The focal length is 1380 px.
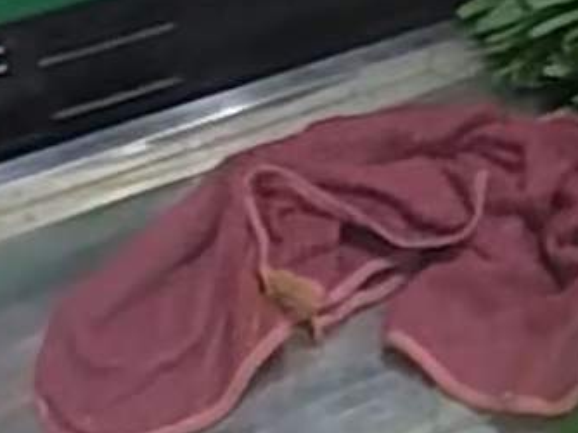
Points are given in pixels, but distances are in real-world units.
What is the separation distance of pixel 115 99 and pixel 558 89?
261 millimetres

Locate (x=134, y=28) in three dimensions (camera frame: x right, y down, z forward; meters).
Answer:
(-0.088, -0.106, 0.795)

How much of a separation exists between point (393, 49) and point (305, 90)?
64 millimetres

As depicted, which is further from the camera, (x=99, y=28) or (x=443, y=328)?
(x=99, y=28)

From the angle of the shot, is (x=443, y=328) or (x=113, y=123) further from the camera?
(x=113, y=123)

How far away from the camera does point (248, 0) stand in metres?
0.81

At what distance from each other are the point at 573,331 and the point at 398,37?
248 mm

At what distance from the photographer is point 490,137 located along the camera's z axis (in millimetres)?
758

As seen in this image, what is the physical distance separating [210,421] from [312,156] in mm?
155

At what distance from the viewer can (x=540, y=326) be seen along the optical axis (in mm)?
711

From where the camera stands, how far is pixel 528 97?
83.4 centimetres

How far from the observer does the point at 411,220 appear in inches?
28.77

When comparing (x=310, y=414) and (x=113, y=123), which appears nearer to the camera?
(x=310, y=414)

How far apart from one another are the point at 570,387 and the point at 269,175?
192mm

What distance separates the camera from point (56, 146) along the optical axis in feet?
2.60

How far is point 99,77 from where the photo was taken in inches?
31.85

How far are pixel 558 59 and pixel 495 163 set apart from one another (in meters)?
0.11

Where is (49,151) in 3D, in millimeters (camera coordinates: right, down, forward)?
(-135, -36, 792)

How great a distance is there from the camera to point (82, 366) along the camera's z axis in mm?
693

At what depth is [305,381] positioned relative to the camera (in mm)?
703

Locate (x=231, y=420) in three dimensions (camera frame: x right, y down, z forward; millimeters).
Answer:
(-29, 101, 681)
